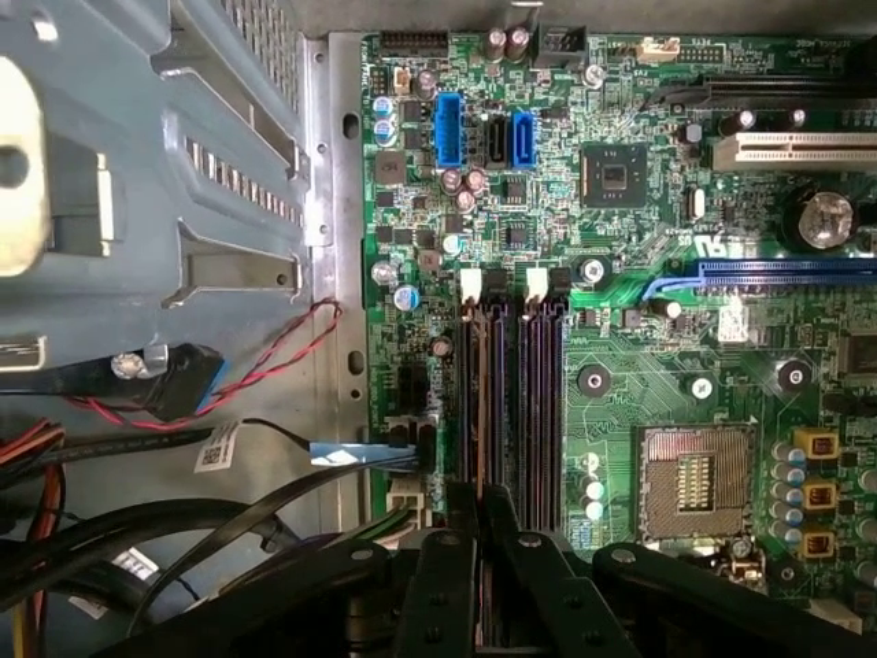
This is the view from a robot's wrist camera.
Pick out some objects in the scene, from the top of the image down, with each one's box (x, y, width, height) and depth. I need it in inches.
- green motherboard: [362, 30, 515, 602]; 7.6 in
- black cable: [36, 429, 176, 37]; 7.8 in
- black cable: [0, 499, 299, 82]; 6.3 in
- black cable: [0, 503, 277, 108]; 5.6 in
- black cable: [51, 580, 104, 46]; 6.4 in

